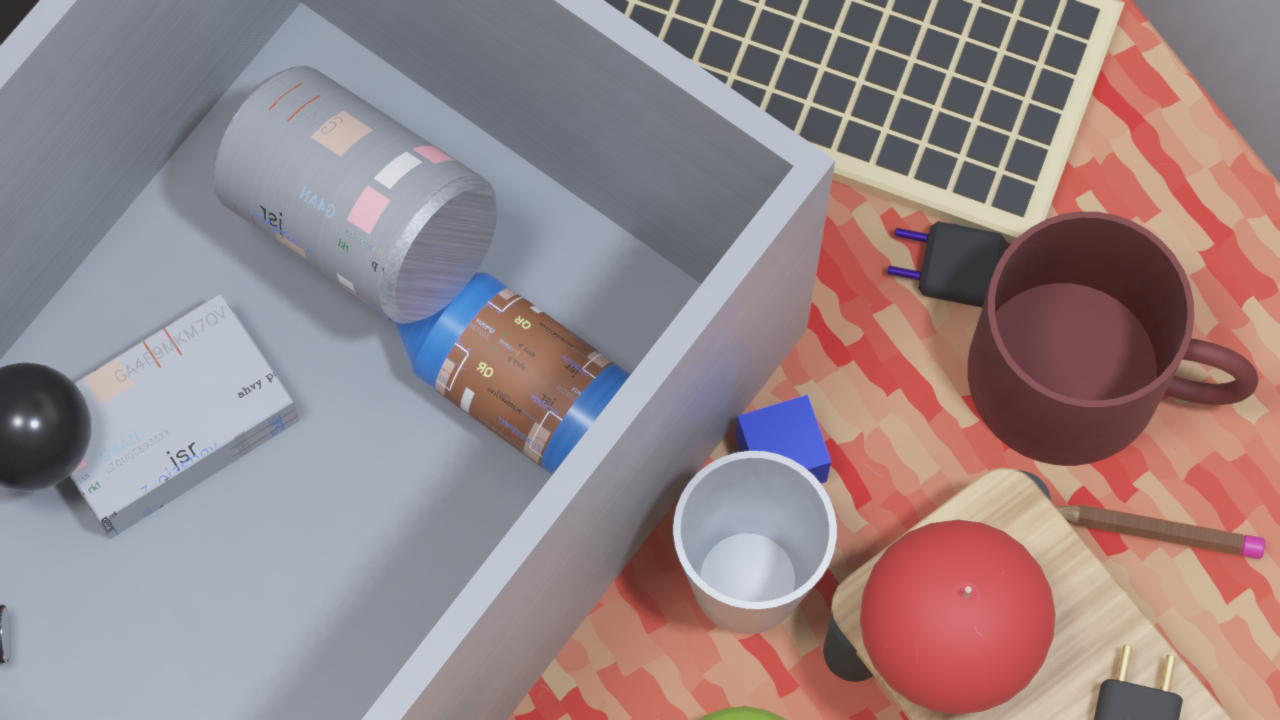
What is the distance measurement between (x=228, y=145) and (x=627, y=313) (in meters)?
0.206

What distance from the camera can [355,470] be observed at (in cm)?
156.8

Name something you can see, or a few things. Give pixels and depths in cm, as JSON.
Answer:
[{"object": "mug", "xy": [1089, 340], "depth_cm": 158.8}, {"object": "can", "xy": [354, 193], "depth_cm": 148.2}]

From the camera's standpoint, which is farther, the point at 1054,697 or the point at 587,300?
the point at 587,300

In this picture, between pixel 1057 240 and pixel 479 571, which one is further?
pixel 1057 240

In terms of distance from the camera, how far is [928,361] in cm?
158.8

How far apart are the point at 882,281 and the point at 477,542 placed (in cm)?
22.5

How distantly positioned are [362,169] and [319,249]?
0.135 feet

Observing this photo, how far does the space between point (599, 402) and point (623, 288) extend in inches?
3.65

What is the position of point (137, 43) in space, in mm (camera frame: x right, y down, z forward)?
(-217, -137, 1488)

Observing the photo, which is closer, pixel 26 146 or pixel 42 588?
pixel 26 146

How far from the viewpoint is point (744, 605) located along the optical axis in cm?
145.8

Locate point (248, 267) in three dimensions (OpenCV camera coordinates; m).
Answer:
(-0.182, -0.043, 1.597)

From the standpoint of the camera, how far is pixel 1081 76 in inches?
63.63

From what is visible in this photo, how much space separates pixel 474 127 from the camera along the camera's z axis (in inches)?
63.72

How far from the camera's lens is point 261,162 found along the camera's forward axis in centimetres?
150.3

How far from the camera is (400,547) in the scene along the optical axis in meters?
1.557

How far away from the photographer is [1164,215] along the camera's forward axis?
63.41 inches
